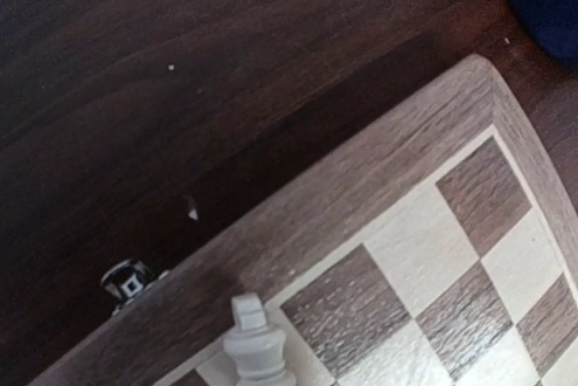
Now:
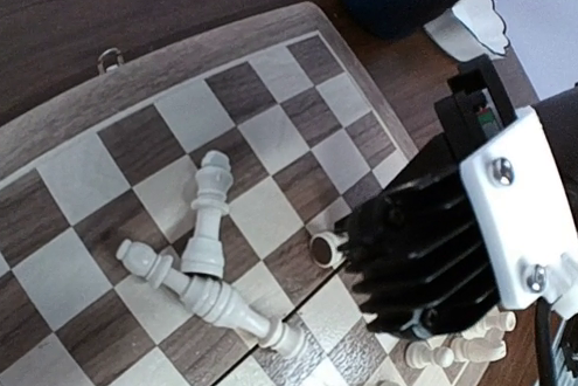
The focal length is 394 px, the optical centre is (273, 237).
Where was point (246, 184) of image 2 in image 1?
out of view
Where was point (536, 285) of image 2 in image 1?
moved
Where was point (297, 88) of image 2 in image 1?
[449, 276]
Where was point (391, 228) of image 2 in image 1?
moved
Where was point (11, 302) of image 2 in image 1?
out of view
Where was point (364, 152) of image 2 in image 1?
[537, 354]
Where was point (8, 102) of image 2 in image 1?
[12, 321]
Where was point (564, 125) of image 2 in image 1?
out of view
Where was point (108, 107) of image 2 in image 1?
[126, 383]
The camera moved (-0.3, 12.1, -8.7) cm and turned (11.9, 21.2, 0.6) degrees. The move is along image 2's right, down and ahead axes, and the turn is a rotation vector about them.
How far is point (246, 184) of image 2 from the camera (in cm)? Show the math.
Match in image 1: out of view, so can't triangulate
Depth by eye ~ 18.5 cm
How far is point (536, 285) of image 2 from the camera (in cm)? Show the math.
Match in image 1: it moved, so can't triangulate
Depth by eye ~ 7.4 cm
